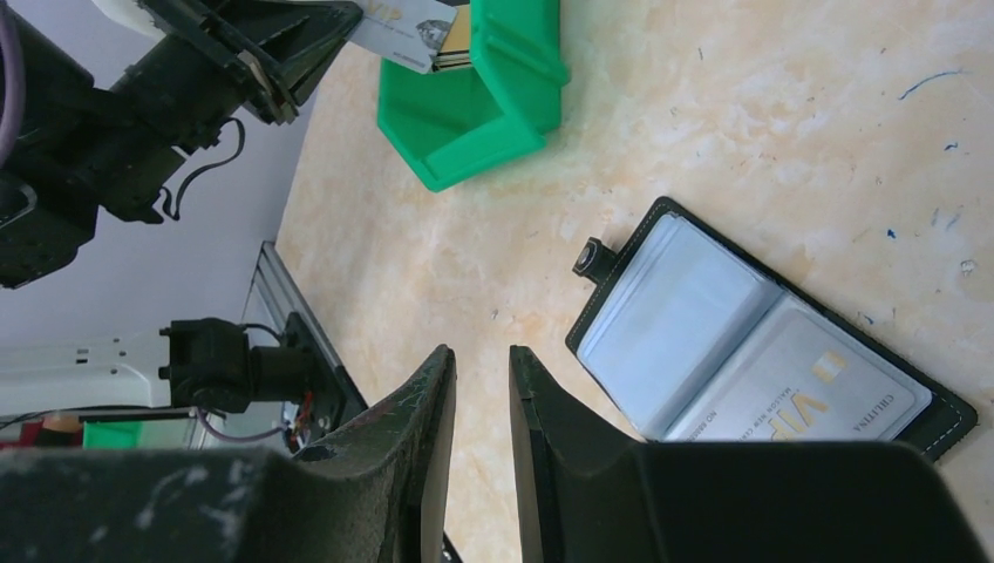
> Which way should the camera pan to bring the card holder at (719, 310) to the middle of the frame: right or left?
right
> The card holder at (719, 310) gets reached by a sideways scan starting at the image centre if the scan goes which way, right or left?
right
